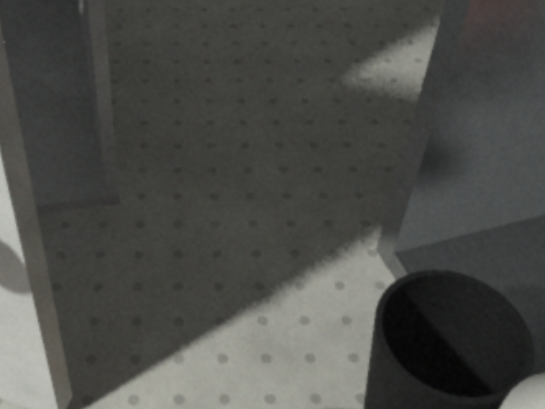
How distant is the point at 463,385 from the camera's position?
39.5cm

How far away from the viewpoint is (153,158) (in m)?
0.532

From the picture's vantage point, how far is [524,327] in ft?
1.143

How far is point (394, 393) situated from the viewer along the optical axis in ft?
1.121

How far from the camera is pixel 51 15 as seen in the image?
2.037 feet

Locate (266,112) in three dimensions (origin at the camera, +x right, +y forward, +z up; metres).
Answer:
(-0.005, 0.573, 0.068)

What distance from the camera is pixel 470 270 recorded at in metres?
0.471

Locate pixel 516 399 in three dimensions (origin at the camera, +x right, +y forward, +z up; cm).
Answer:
(8.1, 27.8, -6.5)

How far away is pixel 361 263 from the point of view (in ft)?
1.600

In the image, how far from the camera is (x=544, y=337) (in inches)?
17.53
